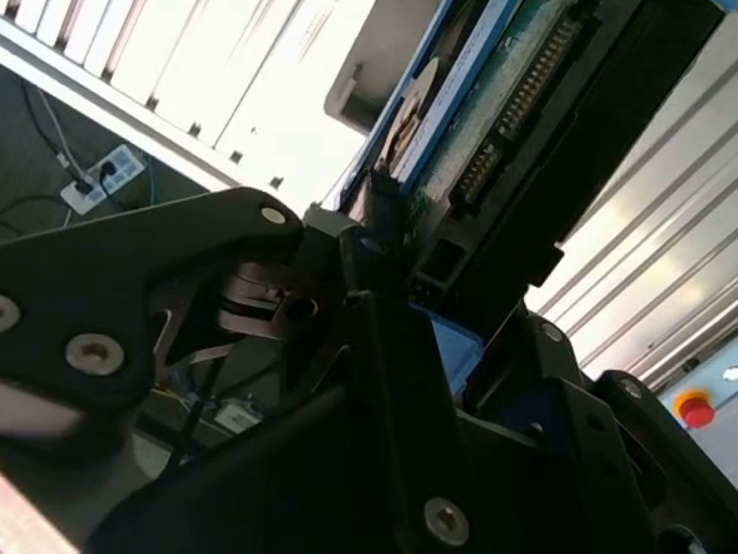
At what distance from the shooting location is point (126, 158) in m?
1.423

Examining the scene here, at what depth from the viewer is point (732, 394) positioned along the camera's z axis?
554 mm

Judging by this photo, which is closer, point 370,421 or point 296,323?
point 370,421

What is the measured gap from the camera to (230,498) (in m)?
0.066

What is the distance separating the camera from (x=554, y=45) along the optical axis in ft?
0.340

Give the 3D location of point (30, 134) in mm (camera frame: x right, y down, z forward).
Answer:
(-814, -343, 1431)

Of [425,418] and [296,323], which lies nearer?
[425,418]

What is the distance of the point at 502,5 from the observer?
136 millimetres

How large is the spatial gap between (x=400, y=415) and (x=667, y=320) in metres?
0.566

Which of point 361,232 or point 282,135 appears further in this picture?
point 282,135

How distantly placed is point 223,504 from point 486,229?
0.233 ft

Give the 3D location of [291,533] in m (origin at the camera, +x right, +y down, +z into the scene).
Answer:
(-0.009, 0.028, 0.066)

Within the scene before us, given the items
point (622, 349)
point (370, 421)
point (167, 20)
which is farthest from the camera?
point (622, 349)

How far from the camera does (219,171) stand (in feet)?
1.715

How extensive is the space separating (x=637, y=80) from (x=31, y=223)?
172.7 cm

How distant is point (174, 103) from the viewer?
49.2 cm

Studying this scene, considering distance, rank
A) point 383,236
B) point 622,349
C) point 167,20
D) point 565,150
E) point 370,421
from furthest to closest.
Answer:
point 622,349 > point 167,20 > point 383,236 > point 565,150 > point 370,421

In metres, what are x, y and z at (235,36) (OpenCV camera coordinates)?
(-0.104, -0.188, 0.459)

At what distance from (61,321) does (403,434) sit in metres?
0.045

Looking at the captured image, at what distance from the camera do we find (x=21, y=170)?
1481 mm

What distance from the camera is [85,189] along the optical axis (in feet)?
4.819

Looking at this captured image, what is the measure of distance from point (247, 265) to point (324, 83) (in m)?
0.396

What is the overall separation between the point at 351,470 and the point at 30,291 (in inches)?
1.83
